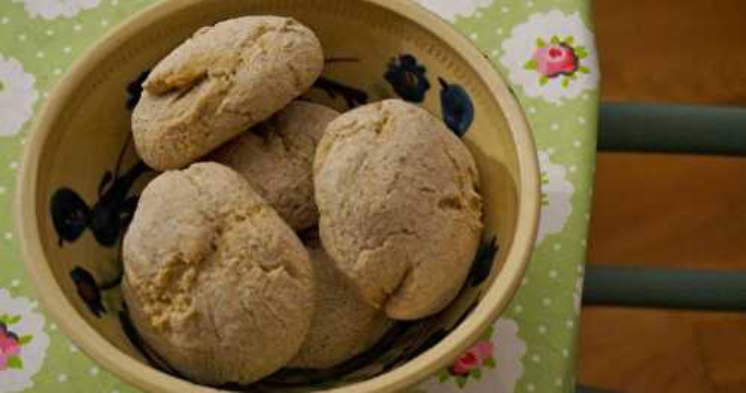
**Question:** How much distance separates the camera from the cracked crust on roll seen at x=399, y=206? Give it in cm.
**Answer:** ~60.1 cm

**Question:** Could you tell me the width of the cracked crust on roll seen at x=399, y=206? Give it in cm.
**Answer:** ~7.4 cm

